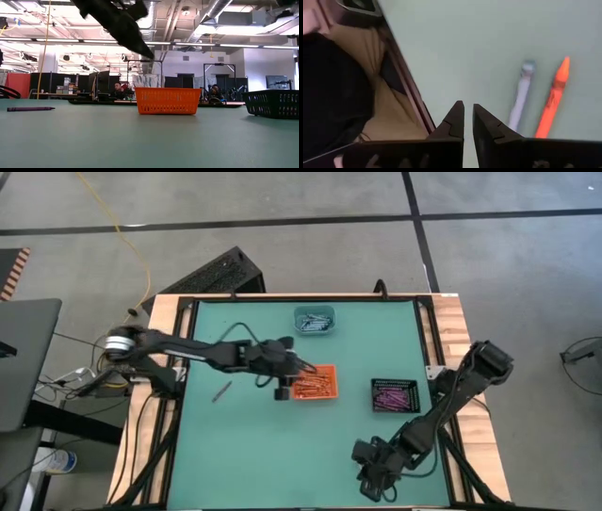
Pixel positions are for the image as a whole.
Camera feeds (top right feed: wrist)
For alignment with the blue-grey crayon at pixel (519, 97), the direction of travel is right.
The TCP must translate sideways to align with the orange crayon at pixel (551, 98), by 72 millimetres to the right.
